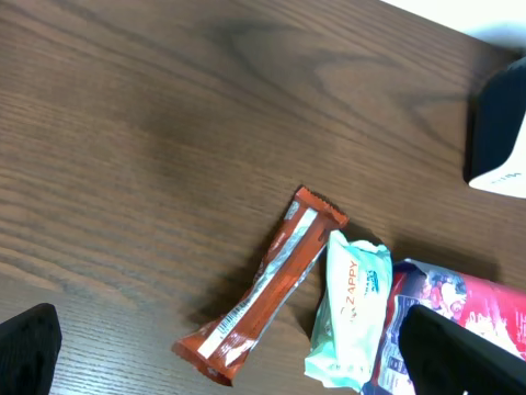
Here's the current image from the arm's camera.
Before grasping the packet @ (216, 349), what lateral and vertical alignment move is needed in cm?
0.9 centimetres left, then 13.7 centimetres down.
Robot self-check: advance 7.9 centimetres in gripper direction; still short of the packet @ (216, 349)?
Yes.
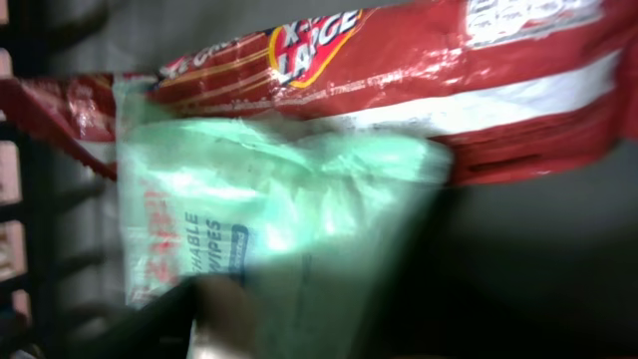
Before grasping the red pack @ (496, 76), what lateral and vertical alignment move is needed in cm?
4.0 centimetres right, then 6.1 centimetres up.
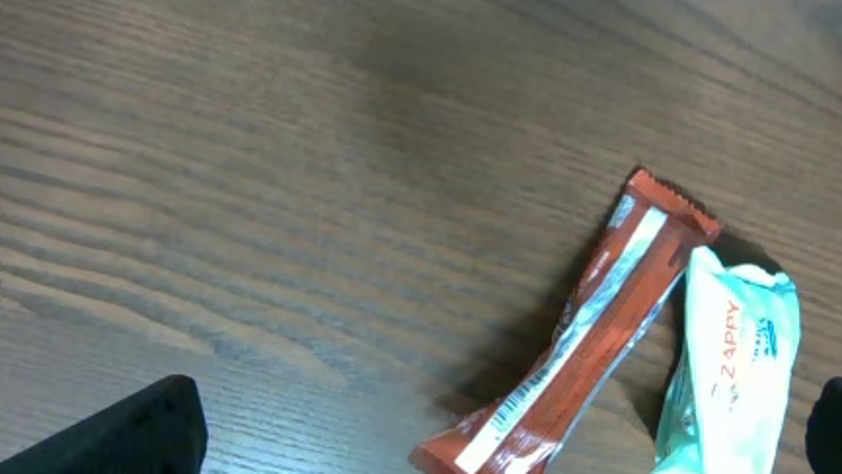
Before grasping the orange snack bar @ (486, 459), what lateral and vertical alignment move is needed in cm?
0.7 centimetres left, then 13.7 centimetres down.
